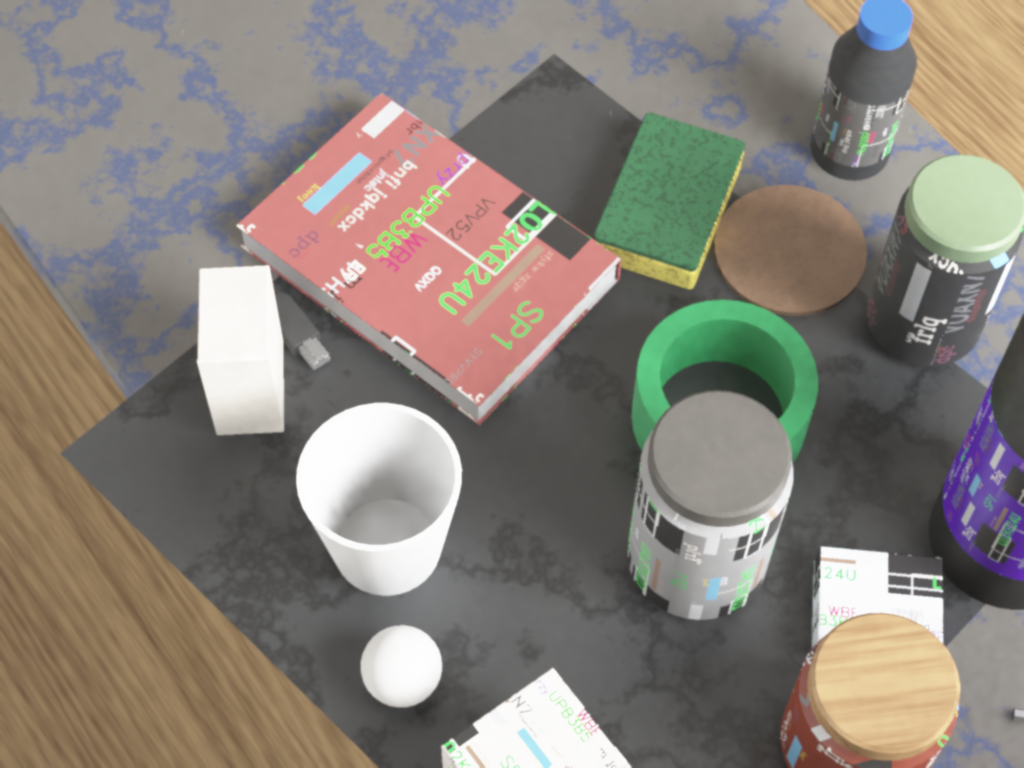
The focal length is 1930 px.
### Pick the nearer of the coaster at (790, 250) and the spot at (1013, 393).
the spot at (1013, 393)

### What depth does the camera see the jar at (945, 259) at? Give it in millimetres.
1044 mm

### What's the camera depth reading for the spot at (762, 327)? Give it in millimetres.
1096 mm

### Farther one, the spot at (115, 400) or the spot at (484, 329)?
the spot at (115, 400)

